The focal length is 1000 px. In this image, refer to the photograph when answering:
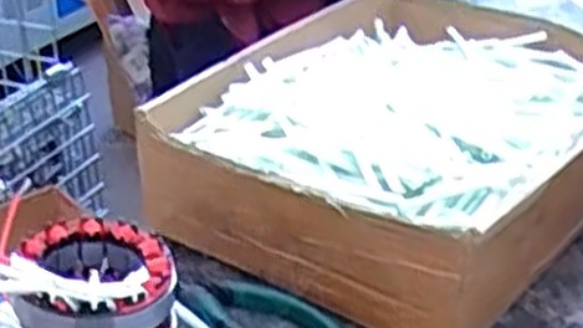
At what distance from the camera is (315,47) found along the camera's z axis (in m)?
0.744

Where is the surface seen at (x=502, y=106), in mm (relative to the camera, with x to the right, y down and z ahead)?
(141, -39, 687)

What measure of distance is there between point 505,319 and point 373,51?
0.767 feet

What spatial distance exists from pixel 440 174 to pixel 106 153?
3.240 ft

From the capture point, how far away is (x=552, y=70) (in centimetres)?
75.6

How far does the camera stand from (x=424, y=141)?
0.608 metres

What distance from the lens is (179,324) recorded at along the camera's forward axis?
1.846 feet

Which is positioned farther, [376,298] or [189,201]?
[189,201]

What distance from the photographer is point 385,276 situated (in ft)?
1.815

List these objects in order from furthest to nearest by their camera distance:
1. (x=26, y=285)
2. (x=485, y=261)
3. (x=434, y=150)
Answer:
(x=434, y=150)
(x=485, y=261)
(x=26, y=285)

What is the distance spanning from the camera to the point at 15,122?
1.327 m

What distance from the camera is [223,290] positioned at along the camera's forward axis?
598 mm

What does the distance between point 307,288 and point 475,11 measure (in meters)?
0.332

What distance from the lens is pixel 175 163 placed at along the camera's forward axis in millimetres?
623

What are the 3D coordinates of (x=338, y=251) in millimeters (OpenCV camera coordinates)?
(27, 50, 567)

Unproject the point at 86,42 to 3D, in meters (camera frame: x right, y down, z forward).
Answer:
(-0.440, -0.261, 2.130)

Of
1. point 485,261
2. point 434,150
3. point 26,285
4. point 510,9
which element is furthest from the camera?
point 510,9

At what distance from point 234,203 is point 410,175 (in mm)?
108

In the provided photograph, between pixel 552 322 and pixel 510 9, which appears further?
pixel 510 9

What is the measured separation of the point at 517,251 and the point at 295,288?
130 millimetres

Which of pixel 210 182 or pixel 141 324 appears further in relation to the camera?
pixel 210 182

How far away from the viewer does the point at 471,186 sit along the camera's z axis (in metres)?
0.599

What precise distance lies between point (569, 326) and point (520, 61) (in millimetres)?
235
